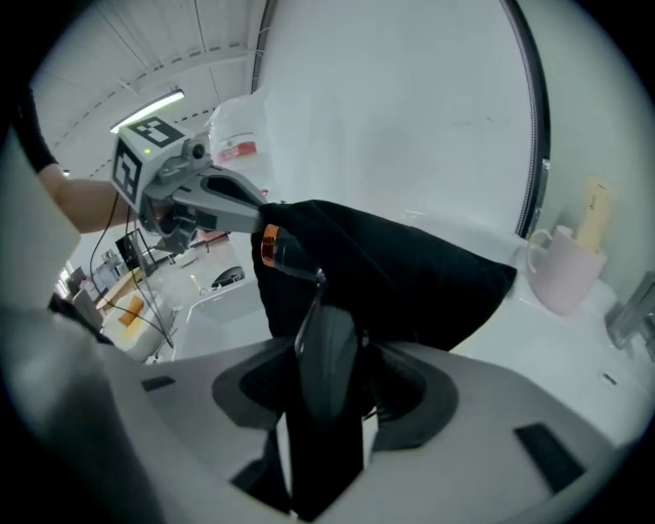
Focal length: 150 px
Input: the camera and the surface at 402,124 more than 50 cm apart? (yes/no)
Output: no
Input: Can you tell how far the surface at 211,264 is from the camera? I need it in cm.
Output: About 194.5 cm.
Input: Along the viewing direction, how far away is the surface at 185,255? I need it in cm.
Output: Maybe 230.6 cm.
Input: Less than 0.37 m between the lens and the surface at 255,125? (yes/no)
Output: no
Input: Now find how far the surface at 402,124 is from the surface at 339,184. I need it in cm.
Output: Roughly 38.0 cm.
